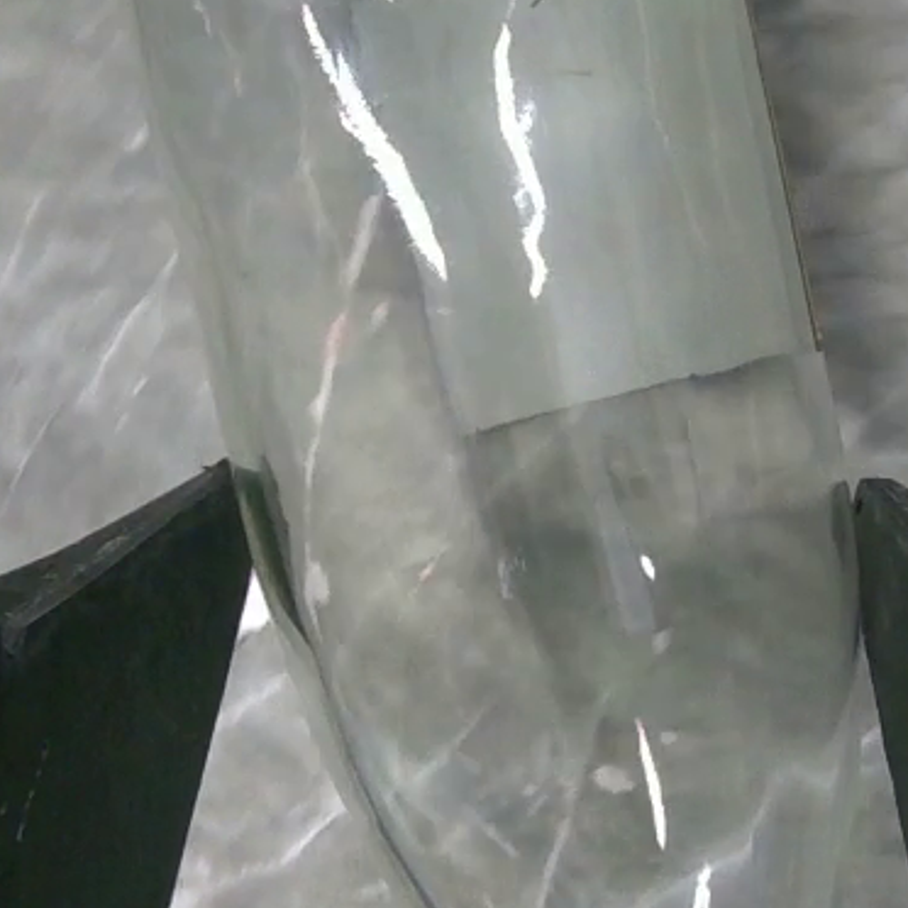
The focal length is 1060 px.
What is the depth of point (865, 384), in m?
0.182
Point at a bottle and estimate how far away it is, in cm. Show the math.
Location: (462, 133)
Edges: (223, 418), (806, 293)
Size in the image = √((806 - 223)² + (418 - 293)²) = 596 px
Physical size ≈ 11.4 cm
Depth = focal length × physical size / size in the image = 1060 × 11.4 / 596 = 20.3 cm
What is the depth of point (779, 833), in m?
0.193
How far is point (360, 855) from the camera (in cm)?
21.0
